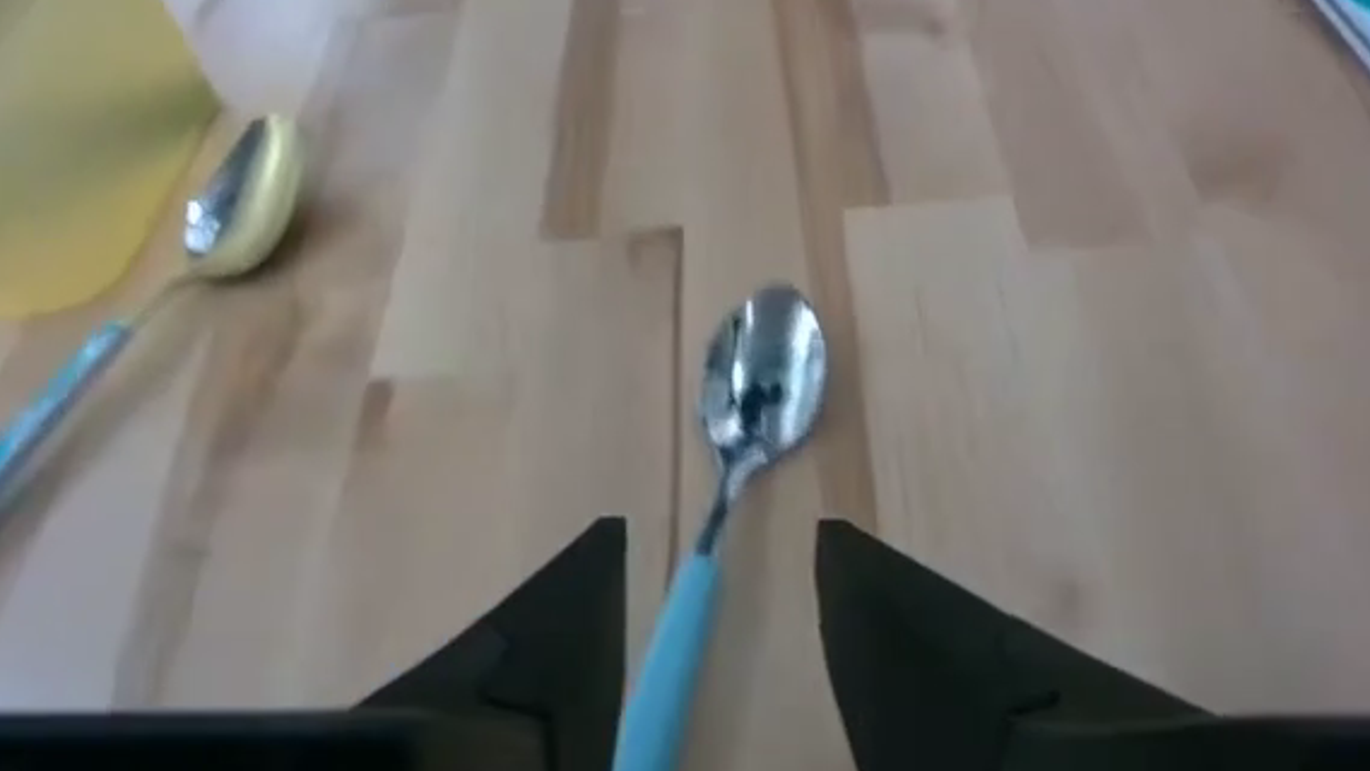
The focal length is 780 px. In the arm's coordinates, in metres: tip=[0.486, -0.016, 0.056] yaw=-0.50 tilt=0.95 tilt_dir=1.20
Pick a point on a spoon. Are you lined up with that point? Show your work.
Spoon: pixel (759, 393)
Where the gripper would land if lowered vertically: (755, 665)
Gap right in the image ≈ 0.006 m
Gap up in the image ≈ 0.057 m
Image right, in the arm's axes = (cos(yaw), sin(yaw)) = (cos(-0.50), sin(-0.50)) = (0.878, -0.479)
Image up, in the arm's axes = (-sin(yaw), cos(yaw)) = (0.479, 0.878)
Move = gap right × image right + gap up × image up = 0.006 × (0.878, -0.479) + 0.057 × (0.479, 0.878) = (0.033, 0.047) m
New position = tip + move = (0.486, -0.016) + (0.033, 0.047) = (0.519, 0.031) m
Length of the move = √(0.033² + 0.047²) = 0.057 m
Lined up (within 0.02 m)? 0.057 ≥ 0.02, so no
